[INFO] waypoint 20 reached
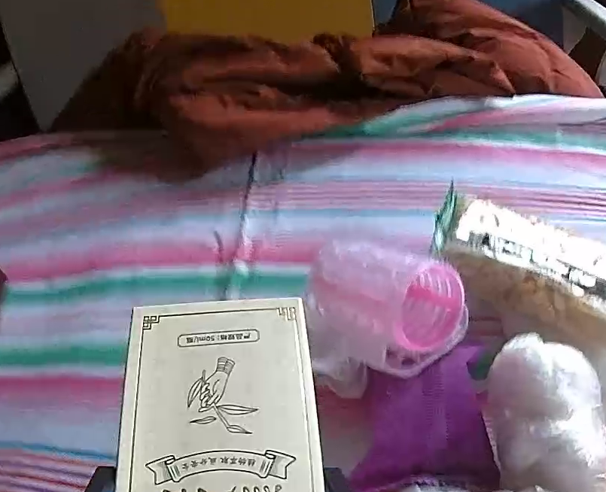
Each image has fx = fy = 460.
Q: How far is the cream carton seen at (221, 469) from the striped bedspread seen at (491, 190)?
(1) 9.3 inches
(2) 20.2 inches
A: 1
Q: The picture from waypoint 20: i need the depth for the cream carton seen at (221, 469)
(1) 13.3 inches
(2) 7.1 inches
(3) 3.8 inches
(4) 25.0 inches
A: 3
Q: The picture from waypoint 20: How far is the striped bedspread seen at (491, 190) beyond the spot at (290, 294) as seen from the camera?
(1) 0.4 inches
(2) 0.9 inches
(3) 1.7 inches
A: 3
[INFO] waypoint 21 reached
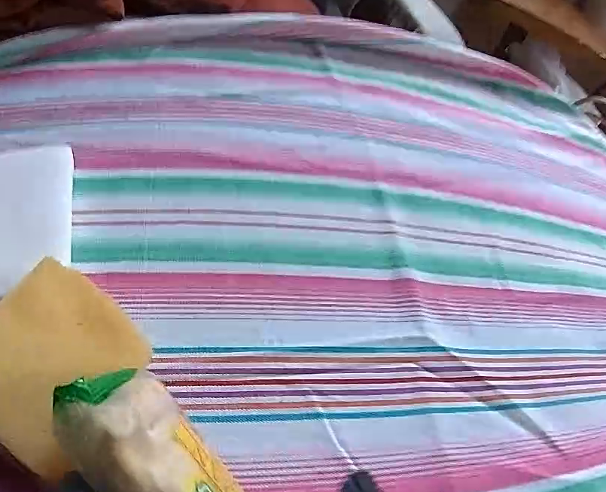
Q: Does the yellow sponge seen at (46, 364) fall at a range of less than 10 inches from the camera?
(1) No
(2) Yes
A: 2
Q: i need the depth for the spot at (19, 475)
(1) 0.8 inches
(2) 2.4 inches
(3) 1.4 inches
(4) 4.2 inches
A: 4
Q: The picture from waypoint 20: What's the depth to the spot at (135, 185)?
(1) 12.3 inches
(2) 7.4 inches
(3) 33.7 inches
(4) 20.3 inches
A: 1
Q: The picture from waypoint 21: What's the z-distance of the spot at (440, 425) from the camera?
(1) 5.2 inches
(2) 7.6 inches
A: 2
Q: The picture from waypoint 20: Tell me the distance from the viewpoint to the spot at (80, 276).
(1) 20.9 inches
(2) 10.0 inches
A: 2
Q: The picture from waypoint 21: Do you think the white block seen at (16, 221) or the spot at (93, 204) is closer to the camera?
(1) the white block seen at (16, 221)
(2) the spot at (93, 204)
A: 1
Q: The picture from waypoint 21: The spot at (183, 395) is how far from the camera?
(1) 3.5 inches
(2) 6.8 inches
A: 2
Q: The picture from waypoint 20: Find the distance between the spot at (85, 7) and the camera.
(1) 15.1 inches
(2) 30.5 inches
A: 2
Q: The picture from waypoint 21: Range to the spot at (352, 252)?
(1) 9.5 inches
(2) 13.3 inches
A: 1
